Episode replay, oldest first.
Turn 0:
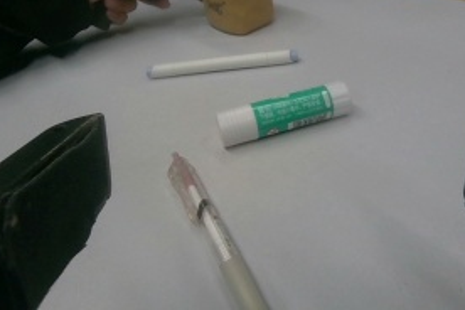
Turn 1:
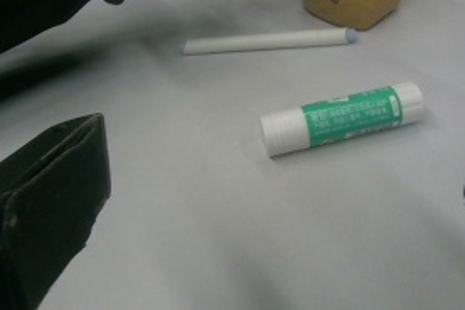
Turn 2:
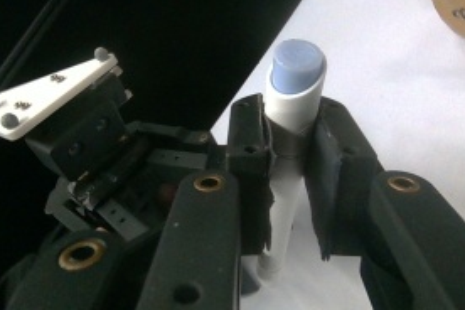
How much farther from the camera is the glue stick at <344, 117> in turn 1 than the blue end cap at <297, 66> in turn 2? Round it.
13 centimetres
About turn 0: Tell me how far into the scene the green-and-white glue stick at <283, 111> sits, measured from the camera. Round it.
25 centimetres
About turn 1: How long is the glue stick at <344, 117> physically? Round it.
10 centimetres
